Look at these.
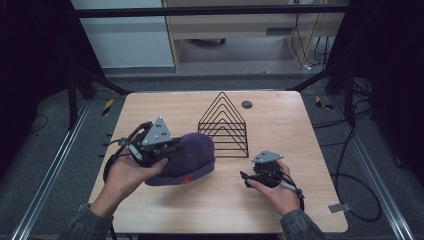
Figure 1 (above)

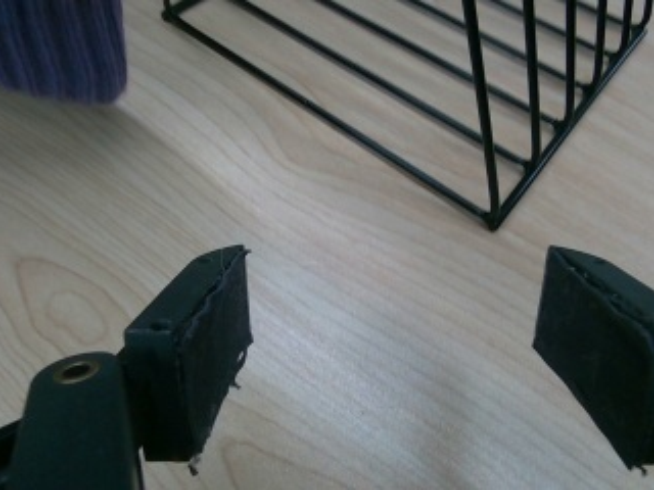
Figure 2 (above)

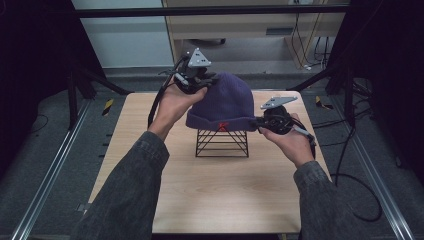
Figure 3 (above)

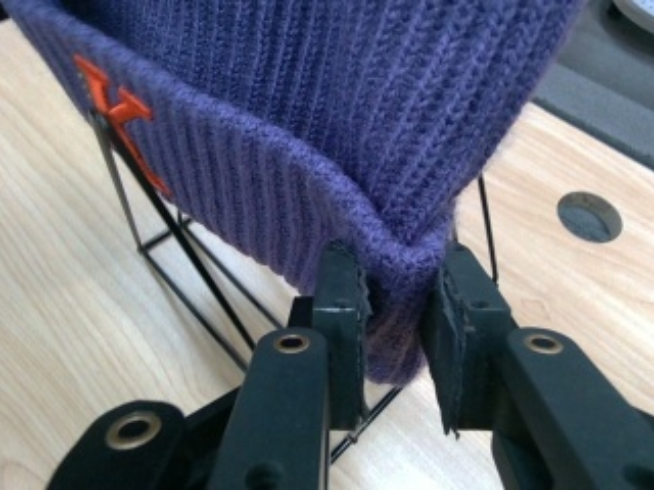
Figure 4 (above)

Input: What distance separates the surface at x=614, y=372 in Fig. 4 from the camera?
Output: ~26.2 centimeters
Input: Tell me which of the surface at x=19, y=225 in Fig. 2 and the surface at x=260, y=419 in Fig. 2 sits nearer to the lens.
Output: The surface at x=260, y=419 in Fig. 2
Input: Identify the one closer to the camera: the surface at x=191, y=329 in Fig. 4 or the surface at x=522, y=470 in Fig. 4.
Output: The surface at x=522, y=470 in Fig. 4
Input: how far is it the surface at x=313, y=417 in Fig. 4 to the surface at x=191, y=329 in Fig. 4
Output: ~24.7 centimeters
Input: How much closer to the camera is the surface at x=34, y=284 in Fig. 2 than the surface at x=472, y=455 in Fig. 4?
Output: 8.3 centimeters
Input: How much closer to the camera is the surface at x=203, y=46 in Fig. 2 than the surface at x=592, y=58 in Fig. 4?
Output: 115.5 centimeters
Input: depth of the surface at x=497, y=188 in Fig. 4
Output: ~34.3 centimeters
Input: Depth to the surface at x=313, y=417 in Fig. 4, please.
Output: ~5.3 centimeters
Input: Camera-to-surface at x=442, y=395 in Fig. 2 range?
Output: ~13.7 centimeters
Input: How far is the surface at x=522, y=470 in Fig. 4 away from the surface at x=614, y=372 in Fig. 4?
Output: ~25.3 centimeters
